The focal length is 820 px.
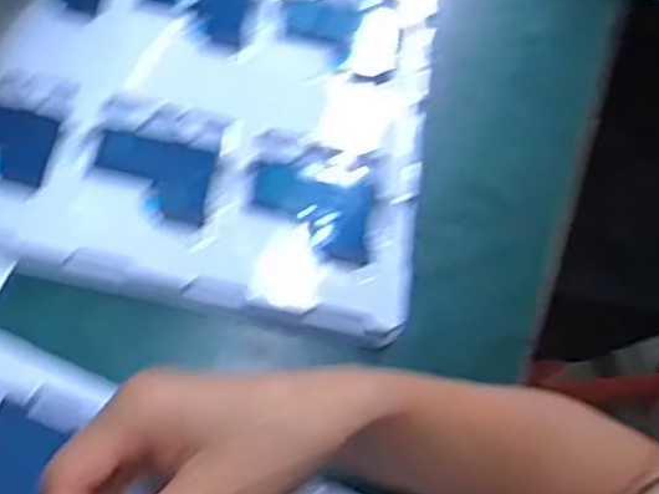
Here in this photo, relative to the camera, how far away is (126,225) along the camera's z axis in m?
0.47

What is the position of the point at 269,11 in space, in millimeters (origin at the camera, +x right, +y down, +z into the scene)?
(-42, -162, 562)

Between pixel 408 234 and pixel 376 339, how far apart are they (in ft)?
0.23

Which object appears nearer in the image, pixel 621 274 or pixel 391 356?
pixel 391 356

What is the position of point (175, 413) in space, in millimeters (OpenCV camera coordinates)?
(-58, 62, 301)

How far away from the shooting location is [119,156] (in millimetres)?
491

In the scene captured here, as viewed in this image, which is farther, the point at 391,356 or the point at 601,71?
the point at 601,71

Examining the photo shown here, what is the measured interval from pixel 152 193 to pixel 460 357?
20.4 centimetres

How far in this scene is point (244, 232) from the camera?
1.618ft

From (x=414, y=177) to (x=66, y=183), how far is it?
8.53 inches

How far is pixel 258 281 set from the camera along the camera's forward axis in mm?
480

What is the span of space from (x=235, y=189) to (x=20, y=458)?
210 mm

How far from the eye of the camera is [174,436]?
299mm

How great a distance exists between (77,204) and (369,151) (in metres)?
0.19

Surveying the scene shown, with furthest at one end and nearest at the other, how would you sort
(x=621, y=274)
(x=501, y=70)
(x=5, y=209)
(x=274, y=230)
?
(x=621, y=274) → (x=501, y=70) → (x=274, y=230) → (x=5, y=209)

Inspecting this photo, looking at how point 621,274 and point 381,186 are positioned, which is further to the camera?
point 621,274

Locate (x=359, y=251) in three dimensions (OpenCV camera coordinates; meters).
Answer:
(0.016, 0.003, 0.502)

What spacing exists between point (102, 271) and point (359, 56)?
23.7 cm

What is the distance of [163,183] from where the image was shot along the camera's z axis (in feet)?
1.61

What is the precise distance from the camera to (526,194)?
1.814 ft

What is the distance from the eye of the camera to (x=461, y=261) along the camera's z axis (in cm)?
51.1

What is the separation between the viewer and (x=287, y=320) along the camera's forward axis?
0.48 metres

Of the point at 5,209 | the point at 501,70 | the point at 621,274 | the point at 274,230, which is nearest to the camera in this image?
the point at 5,209
